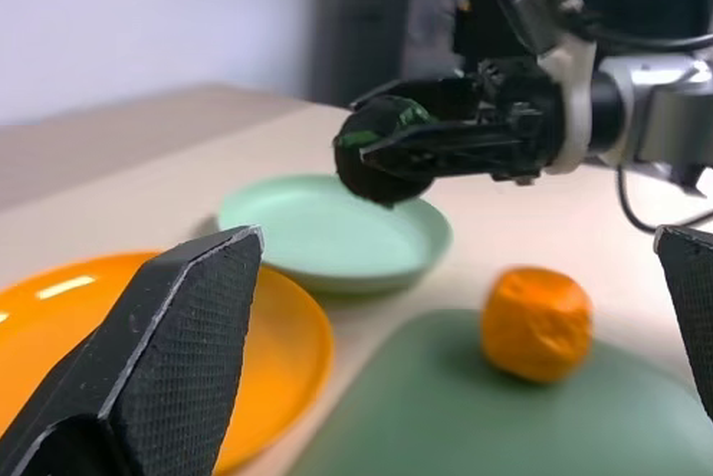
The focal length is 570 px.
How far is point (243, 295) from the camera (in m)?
0.092
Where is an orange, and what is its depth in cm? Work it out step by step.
Location: (538, 334)
Opposite edges: (485, 307), (590, 342)
Size in pixels = √((590 − 485)² + (342 − 307)²) = 111 px
Actual size ≈ 6.5 cm
Distance = focal length × actual size / size in pixels = 570 × 6.5 / 111 = 33.4 cm
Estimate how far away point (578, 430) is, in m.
0.308
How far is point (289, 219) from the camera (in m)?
0.489
